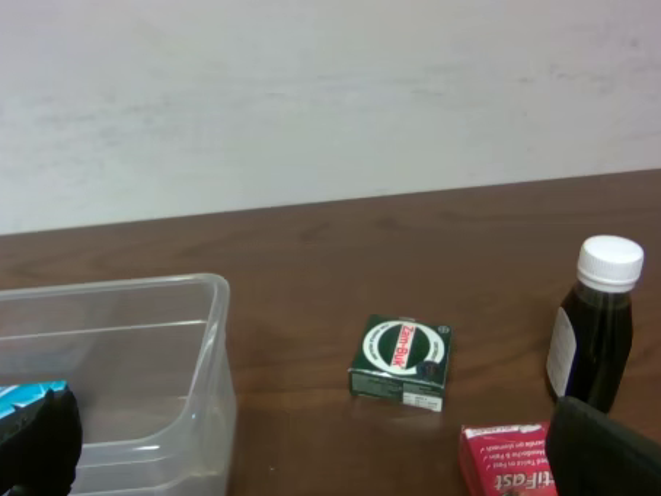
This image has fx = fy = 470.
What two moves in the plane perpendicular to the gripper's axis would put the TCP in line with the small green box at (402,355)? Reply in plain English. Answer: Move 5.9 cm to the right and 12.1 cm down.
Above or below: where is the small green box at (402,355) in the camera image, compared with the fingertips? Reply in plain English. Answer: The small green box at (402,355) appears above the fingertips in the camera image.
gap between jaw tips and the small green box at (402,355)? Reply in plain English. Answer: Looks like 23.6 cm.
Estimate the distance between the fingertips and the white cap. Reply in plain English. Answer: Close to 22.1 cm.
